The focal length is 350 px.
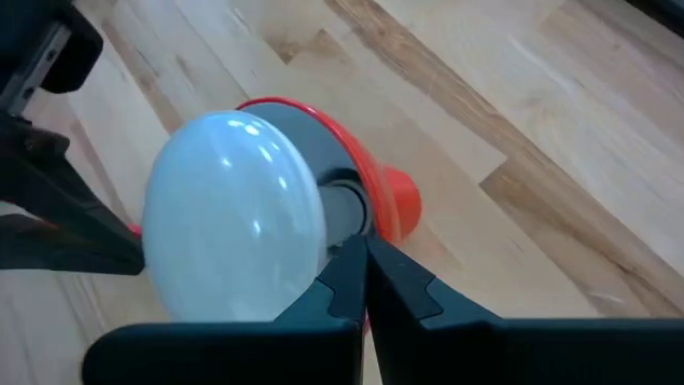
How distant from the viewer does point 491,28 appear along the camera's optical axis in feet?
0.835

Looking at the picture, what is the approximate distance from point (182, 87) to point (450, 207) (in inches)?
11.57

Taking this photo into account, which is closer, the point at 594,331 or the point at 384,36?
the point at 594,331

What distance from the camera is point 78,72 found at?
0.598 ft

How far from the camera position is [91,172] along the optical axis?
15.84 inches

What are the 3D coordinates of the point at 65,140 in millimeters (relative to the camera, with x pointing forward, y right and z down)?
(183, -146, -27)

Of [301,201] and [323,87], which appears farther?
[323,87]

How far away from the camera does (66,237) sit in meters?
0.156

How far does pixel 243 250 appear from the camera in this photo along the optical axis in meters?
0.126

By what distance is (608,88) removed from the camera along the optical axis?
0.731 ft

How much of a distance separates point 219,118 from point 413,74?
18.1cm

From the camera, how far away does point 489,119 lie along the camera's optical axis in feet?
0.813

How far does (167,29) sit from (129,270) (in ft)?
1.046

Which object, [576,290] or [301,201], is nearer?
[301,201]

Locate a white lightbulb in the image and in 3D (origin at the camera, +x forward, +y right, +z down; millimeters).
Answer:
(231, 215), at (127, -40, 8)

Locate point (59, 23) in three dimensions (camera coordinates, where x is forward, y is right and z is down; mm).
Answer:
(158, -128, -77)

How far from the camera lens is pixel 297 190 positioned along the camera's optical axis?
122 mm

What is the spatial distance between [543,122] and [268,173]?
20.0 centimetres
